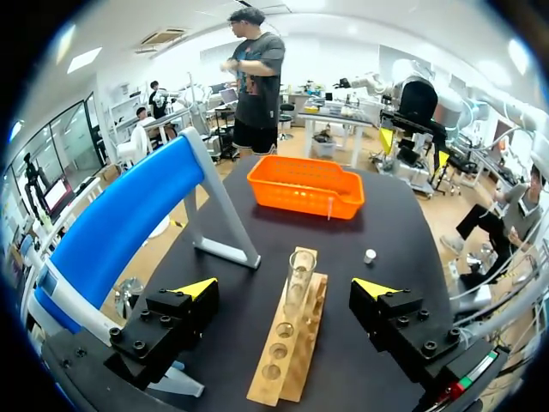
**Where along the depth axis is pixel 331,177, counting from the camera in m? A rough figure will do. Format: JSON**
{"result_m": 0.5}

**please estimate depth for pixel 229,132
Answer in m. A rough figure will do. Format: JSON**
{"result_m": 2.2}

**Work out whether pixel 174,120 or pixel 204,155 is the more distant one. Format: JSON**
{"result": "pixel 174,120"}

